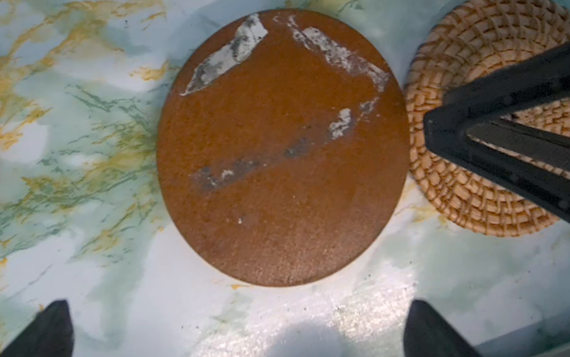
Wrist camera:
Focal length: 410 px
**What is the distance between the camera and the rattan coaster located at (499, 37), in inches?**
7.5 in.

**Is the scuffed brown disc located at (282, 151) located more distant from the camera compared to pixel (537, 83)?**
Yes.

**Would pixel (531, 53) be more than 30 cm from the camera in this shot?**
No.

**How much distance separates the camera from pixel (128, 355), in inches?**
7.5 in.

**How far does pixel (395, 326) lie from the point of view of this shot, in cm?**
22.1 cm.

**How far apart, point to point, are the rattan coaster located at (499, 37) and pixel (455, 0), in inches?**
1.0 in.

